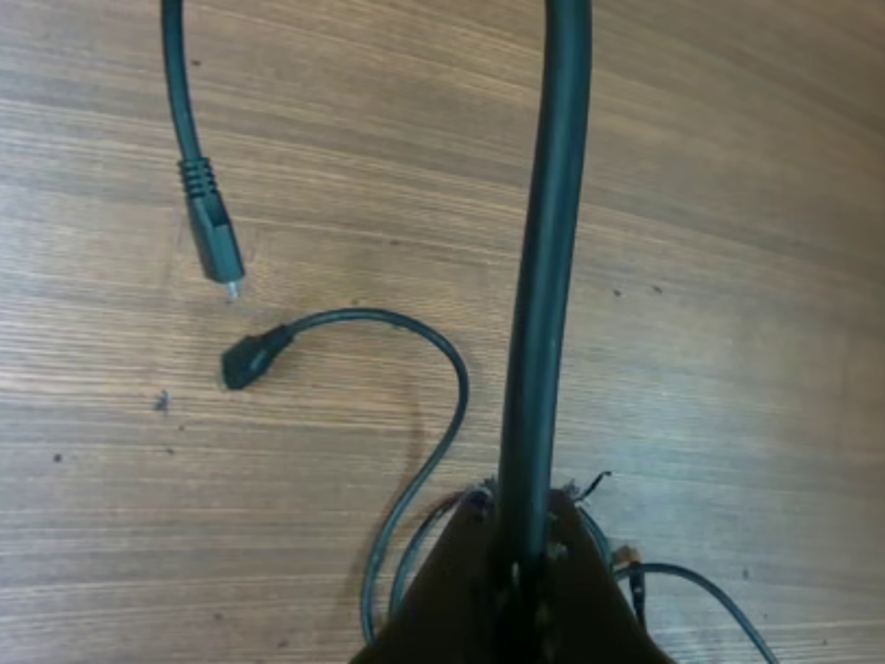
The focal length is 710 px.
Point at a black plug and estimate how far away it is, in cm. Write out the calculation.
Pixel: (248, 359)
Edges: (223, 376), (287, 334)
Size in pixels = √((287 − 223)² + (376 − 334)²) = 77 px
Actual size ≈ 3.9 cm
Distance = focal length × actual size ÷ size in pixels = 710 × 3.9 ÷ 77 = 36.0 cm
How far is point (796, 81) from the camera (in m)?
0.547
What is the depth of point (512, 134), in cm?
44.4
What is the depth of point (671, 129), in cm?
49.5
